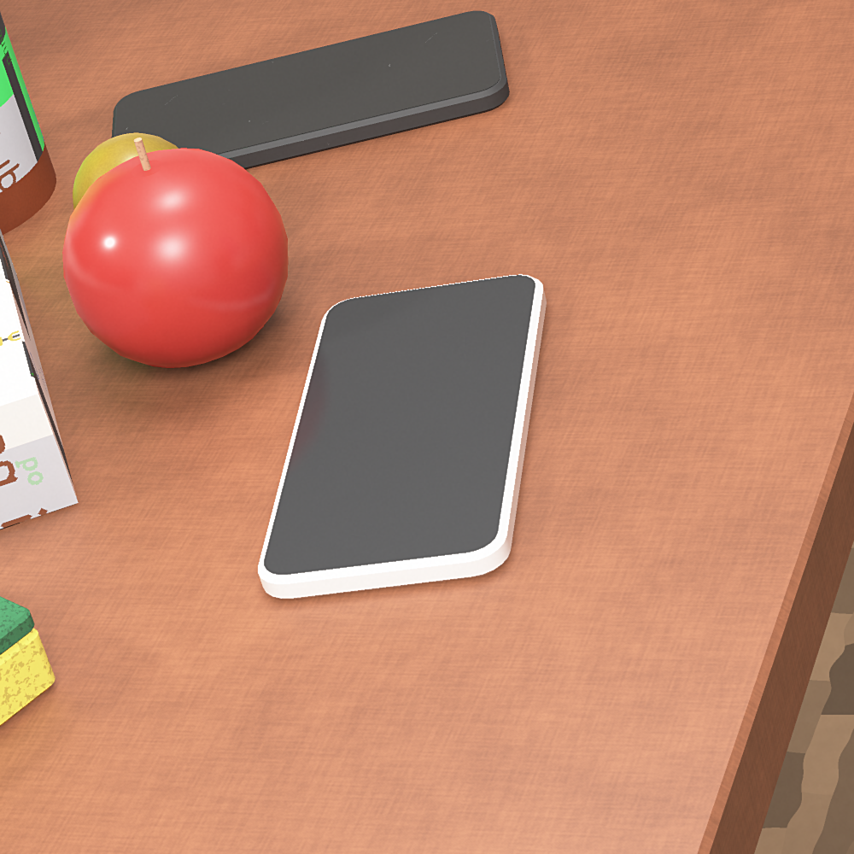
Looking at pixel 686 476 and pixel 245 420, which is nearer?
pixel 686 476

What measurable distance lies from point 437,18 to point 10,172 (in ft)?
0.57

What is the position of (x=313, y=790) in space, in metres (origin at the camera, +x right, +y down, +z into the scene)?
(-0.028, 0.091, 0.742)

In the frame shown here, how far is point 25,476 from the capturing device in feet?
2.85

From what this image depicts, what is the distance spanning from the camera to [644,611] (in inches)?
30.38

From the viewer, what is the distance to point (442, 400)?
863 mm

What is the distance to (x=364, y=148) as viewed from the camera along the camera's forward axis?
102.4 cm

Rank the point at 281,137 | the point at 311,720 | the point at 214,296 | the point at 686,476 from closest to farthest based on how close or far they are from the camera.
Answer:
the point at 311,720 → the point at 686,476 → the point at 214,296 → the point at 281,137

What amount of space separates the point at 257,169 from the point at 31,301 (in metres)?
0.10

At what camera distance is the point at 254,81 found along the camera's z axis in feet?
3.51

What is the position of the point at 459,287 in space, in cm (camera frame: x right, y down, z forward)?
(1.0, -4.3, 91.4)

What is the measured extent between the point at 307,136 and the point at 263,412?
0.16 m

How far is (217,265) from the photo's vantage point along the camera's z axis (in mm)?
891

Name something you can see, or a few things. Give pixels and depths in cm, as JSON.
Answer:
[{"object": "phone", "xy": [408, 440], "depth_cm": 85.0}]

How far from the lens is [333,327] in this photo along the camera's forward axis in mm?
912

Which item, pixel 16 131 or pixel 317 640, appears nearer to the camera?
pixel 317 640

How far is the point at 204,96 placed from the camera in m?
1.07

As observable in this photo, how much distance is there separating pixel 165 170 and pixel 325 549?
0.15 m
